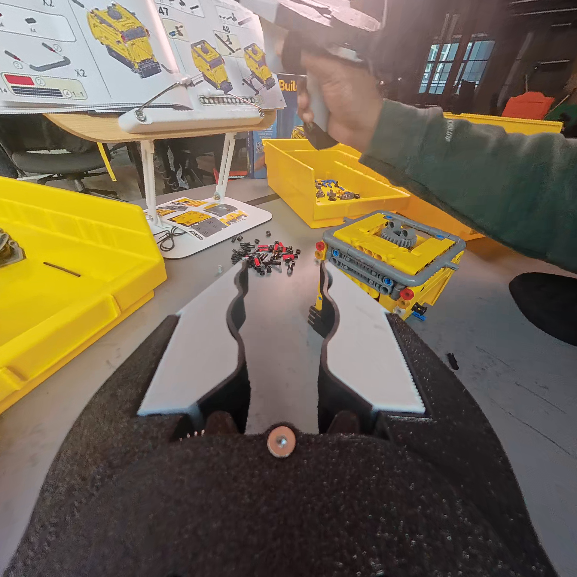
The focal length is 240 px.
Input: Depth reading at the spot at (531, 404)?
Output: 20.2 cm
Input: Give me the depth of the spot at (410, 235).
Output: 19.4 cm
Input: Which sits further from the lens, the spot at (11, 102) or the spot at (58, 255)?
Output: the spot at (58, 255)
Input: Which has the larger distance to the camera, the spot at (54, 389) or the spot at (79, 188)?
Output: the spot at (79, 188)
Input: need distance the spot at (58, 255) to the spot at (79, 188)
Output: 204.9 cm
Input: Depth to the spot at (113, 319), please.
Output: 21.5 cm
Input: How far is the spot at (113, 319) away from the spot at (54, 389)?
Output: 6.5 cm
